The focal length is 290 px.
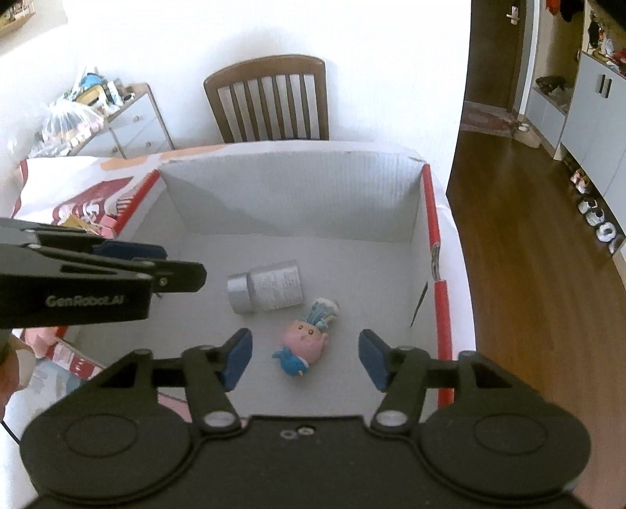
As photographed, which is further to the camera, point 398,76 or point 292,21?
point 398,76

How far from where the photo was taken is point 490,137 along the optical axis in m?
1.78

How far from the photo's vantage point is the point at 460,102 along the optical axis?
878mm

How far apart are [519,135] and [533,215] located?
3.086 feet

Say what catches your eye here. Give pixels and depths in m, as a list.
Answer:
- blue dress (307, 341): 0.226 m
- wooden chair (270, 104): 1.007 m
- silver cap (240, 293): 0.253 m
- wooden floor (548, 274): 1.059 m

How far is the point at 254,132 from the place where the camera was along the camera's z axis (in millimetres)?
1094

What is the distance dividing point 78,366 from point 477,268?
136.6 cm

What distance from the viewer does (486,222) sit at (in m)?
1.29

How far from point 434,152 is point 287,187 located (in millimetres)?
1066

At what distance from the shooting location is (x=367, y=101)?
37.80 inches

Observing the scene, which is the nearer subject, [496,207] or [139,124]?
[139,124]

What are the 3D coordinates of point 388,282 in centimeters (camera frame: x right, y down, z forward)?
(8.0, 1.5, 27.9)

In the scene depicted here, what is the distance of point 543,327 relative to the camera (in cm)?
91.9

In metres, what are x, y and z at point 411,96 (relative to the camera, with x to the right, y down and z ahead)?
(0.390, -0.639, 0.909)

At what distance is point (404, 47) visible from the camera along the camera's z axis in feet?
2.48

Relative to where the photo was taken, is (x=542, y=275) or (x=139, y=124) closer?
(x=139, y=124)

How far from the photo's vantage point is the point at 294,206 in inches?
11.64

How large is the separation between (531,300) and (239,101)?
1484 millimetres
